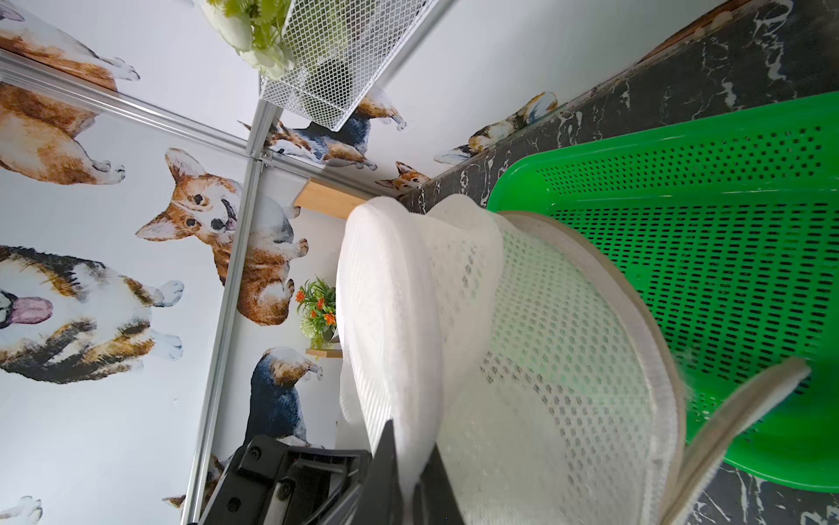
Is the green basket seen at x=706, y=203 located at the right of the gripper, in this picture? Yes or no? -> Yes.
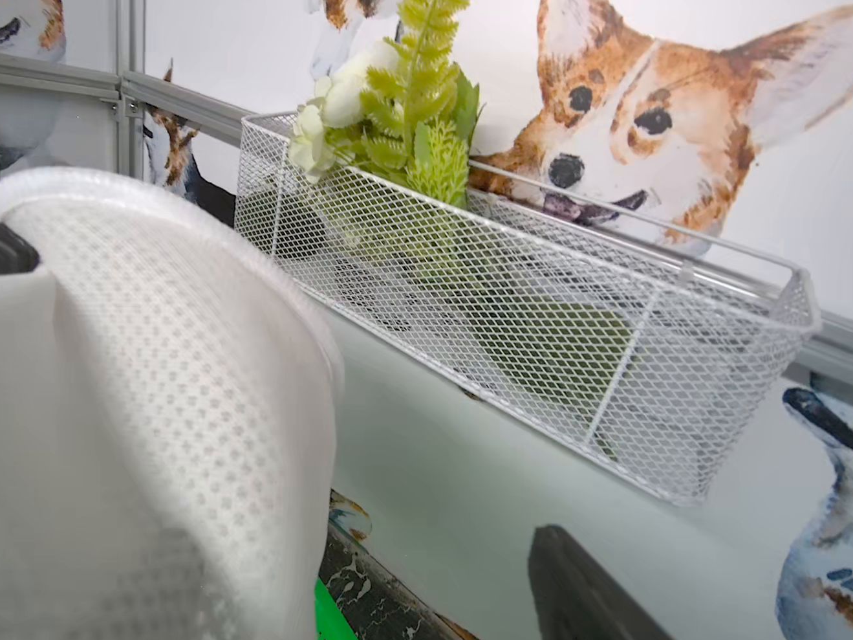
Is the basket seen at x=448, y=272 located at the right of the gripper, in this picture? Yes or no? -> Yes.
